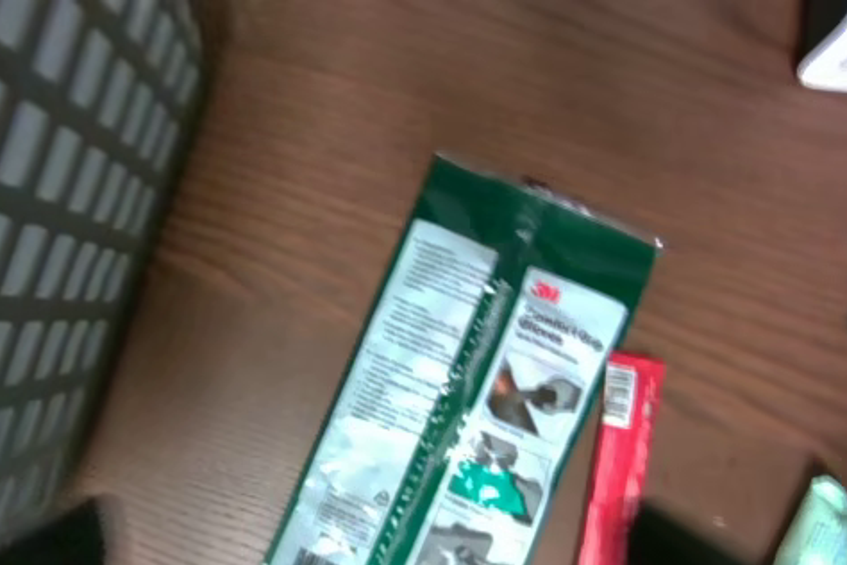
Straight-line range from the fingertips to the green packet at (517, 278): 25.4cm.
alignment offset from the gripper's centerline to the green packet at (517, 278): Right: 8.8cm; down: 4.9cm.
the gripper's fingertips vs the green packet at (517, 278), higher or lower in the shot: Lower.
